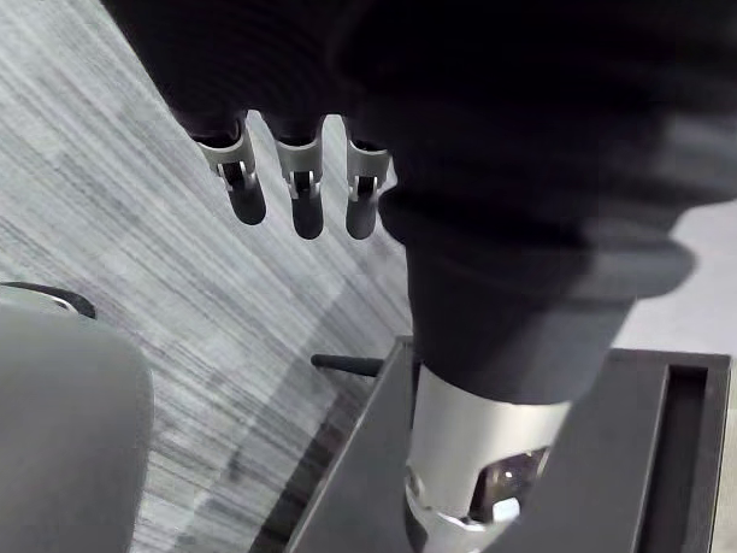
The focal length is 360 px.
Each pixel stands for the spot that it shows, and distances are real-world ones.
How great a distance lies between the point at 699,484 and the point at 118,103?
816 millimetres

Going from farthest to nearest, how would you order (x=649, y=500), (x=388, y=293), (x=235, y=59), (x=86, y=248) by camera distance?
(x=388, y=293) > (x=86, y=248) > (x=649, y=500) > (x=235, y=59)

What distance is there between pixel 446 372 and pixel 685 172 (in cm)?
5.1

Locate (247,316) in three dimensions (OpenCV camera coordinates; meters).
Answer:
(-0.228, 0.075, 0.687)

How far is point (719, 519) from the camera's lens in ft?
0.82

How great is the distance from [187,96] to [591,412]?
0.42 metres

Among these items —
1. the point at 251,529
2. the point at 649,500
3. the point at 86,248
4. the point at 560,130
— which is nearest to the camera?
the point at 560,130

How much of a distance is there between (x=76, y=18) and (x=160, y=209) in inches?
11.03

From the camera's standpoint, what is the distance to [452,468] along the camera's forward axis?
0.262 feet

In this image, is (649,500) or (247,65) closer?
(247,65)

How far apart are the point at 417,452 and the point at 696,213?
1269 millimetres

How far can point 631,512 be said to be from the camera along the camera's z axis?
11.22 inches

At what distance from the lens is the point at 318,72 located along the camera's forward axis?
66 mm

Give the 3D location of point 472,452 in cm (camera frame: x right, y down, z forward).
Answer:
(2.2, 3.7, 7.6)

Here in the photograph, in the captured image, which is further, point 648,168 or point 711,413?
point 711,413

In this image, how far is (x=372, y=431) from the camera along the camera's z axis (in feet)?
1.66

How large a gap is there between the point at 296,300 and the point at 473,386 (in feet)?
2.31

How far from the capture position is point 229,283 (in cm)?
66.7

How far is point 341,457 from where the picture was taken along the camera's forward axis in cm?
51.1

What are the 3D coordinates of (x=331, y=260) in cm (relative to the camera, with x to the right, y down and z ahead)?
(-8.2, -3.5, 81.1)

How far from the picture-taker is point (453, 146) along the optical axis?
0.05 m

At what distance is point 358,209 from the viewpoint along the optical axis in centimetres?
17.6

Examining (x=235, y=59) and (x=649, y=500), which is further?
(x=649, y=500)
